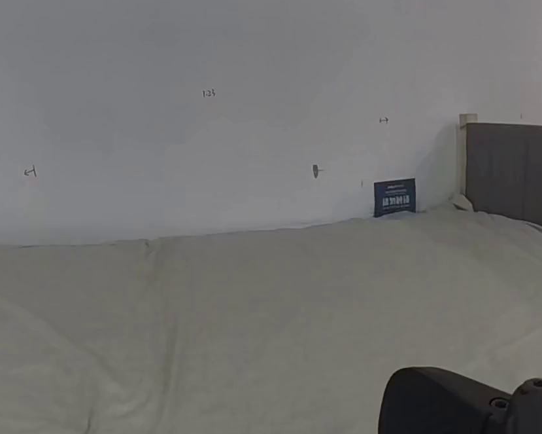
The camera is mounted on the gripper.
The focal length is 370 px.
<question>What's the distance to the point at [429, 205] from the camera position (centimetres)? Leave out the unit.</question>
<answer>139.8</answer>
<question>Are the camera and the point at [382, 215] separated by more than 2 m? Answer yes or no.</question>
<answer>No.</answer>
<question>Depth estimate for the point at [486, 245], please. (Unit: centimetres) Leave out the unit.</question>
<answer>90.7</answer>
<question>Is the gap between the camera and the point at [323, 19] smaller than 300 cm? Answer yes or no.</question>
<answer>Yes.</answer>
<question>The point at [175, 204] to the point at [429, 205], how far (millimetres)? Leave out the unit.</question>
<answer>955</answer>
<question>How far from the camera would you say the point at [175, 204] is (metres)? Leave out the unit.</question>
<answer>1.199</answer>
